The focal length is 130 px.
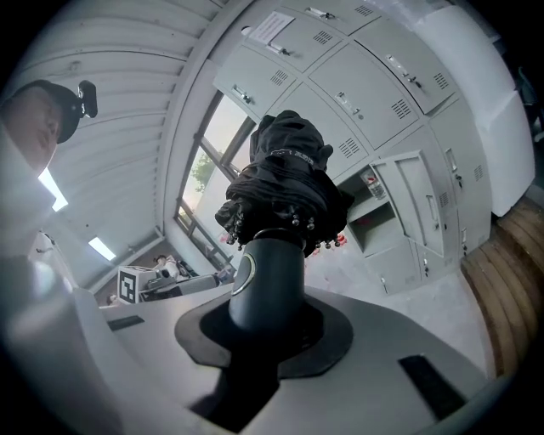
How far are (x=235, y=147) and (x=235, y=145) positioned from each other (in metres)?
0.022

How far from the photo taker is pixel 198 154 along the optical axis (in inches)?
72.60

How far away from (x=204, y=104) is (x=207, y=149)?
63.5cm

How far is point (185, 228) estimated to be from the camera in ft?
10.539

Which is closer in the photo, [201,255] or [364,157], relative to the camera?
[364,157]

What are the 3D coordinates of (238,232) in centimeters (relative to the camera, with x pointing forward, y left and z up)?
(9.4, 2.4, -1.2)

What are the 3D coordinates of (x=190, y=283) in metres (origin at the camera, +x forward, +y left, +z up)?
(0.173, 0.128, -0.107)

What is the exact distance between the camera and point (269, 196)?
9.2 cm

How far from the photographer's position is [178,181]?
2.232 m

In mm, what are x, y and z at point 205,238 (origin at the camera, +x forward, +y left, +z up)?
(2875, 1584, -519)

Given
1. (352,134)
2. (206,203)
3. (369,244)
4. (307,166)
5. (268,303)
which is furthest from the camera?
(206,203)

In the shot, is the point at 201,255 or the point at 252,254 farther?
the point at 201,255

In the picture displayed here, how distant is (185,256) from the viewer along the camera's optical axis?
11.146 feet

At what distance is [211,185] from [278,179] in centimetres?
222.3

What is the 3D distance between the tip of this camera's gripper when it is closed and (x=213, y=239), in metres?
2.989

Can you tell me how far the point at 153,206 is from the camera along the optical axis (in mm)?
2442

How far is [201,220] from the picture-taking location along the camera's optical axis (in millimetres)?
2679

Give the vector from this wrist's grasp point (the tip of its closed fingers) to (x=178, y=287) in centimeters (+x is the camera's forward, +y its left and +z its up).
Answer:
(5.4, 13.7, -5.8)

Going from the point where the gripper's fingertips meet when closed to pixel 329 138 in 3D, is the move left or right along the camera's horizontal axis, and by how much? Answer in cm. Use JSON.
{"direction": "right", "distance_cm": 25.8}

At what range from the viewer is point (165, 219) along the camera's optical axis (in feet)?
9.749

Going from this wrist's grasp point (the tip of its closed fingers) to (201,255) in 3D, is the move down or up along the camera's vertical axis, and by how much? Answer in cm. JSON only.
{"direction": "down", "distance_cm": 100.5}

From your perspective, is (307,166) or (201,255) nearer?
(307,166)

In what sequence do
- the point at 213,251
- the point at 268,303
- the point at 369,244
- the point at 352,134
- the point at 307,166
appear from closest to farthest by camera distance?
the point at 268,303 → the point at 307,166 → the point at 352,134 → the point at 369,244 → the point at 213,251

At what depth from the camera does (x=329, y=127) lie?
455 mm

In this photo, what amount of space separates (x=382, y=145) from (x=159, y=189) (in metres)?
3.184

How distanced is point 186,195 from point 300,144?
3118mm

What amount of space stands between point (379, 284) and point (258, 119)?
122.0 centimetres
